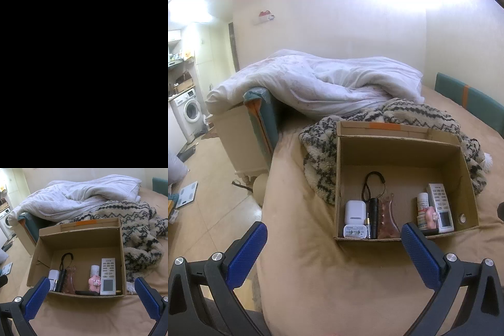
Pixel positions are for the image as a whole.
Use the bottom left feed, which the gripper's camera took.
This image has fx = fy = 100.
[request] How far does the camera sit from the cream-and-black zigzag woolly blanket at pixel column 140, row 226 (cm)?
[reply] 37.8 centimeters.
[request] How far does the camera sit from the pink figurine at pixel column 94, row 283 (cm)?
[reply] 27.5 centimeters.
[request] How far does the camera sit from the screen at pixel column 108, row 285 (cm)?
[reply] 27.3 centimeters.
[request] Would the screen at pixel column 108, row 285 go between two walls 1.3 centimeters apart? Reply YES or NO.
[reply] NO.
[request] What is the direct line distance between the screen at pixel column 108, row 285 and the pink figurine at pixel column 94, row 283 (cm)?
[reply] 3.9 centimeters.
